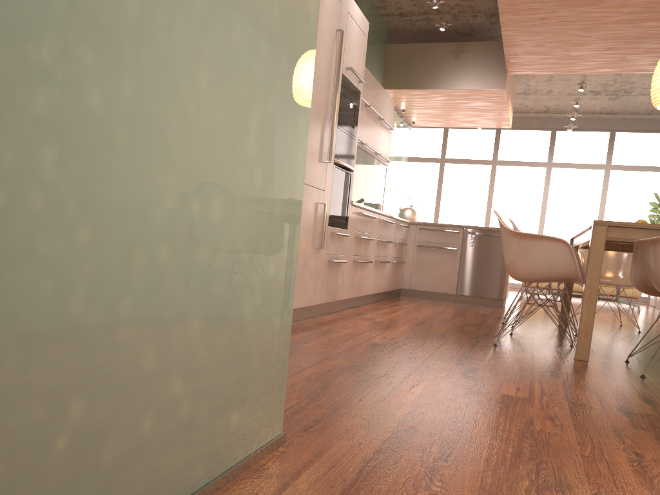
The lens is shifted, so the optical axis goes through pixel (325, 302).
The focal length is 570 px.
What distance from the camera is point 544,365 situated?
3.05 m

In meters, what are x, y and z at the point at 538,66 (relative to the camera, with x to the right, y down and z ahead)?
(2.46, -2.73, 6.57)

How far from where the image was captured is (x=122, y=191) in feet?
2.68

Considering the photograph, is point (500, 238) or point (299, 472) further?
point (500, 238)

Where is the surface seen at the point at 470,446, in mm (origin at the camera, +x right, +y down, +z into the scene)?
(411, 409, 1613)

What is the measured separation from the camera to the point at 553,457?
1592 mm

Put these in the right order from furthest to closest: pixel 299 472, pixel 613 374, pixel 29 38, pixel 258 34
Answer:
pixel 613 374 > pixel 299 472 > pixel 258 34 > pixel 29 38

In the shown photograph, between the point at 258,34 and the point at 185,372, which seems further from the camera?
the point at 258,34

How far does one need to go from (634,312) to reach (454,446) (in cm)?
725

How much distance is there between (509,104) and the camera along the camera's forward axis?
7996 millimetres

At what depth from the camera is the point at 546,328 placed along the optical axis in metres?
4.83

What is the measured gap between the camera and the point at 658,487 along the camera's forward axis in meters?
1.44

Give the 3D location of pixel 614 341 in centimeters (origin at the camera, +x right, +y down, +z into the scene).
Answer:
(220, 30, 434)

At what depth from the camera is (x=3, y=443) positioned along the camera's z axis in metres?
0.68

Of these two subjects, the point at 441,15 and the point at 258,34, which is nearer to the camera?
the point at 258,34

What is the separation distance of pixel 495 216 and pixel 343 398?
10.1 metres

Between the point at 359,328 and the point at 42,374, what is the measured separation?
3110 mm

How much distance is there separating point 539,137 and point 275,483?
11.2 meters

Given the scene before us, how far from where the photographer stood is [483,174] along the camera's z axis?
11.3 meters

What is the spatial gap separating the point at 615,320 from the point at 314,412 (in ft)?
18.0

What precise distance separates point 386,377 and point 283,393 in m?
0.99

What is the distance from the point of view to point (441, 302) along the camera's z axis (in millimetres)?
6443

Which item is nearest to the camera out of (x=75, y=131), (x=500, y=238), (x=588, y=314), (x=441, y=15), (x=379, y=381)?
(x=75, y=131)
